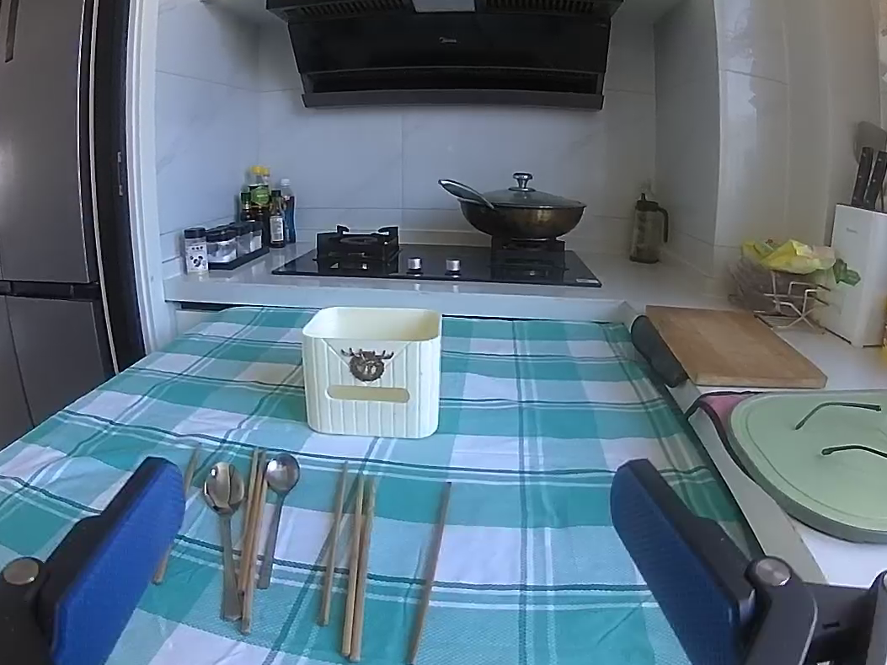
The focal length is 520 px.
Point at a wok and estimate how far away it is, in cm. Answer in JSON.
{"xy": [519, 212], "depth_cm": 113.4}
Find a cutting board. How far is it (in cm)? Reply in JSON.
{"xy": [720, 345], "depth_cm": 64.8}
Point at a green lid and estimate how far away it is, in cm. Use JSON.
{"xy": [809, 447], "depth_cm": 37.5}
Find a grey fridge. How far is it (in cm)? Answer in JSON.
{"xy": [13, 67], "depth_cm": 102.1}
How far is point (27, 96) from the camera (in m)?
1.033
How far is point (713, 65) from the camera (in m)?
0.894
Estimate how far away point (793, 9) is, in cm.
74.8
